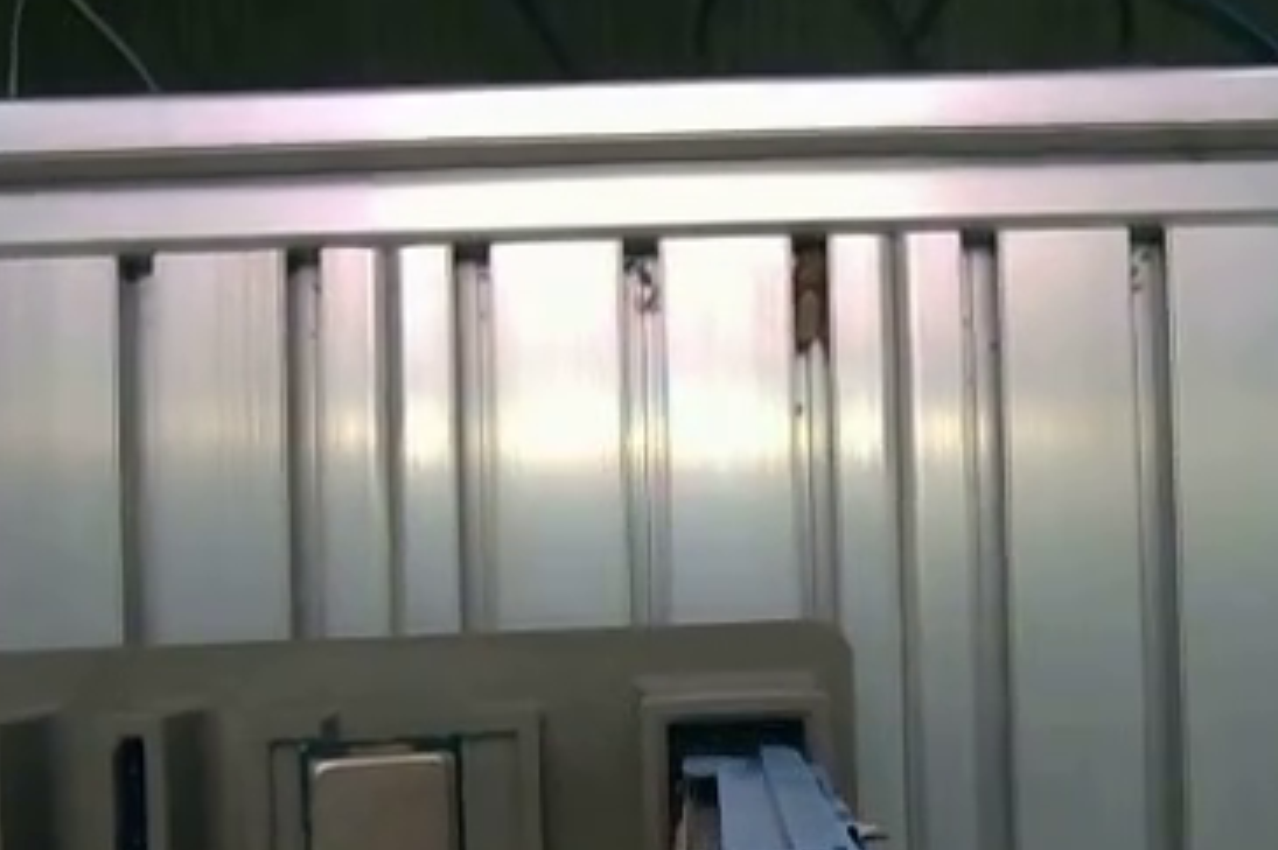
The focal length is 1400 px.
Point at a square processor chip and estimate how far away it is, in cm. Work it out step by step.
Location: (383, 827)
Endpoints: (309, 823), (456, 823)
Span in the image = 456 − 309 = 147 px
Physical span ≈ 3.2 cm
Depth = focal length × physical span / span in the image = 1400 × 3.2 / 147 = 30.5 cm
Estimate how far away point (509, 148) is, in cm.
33.0
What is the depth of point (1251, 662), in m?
0.327
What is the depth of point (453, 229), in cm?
32.8
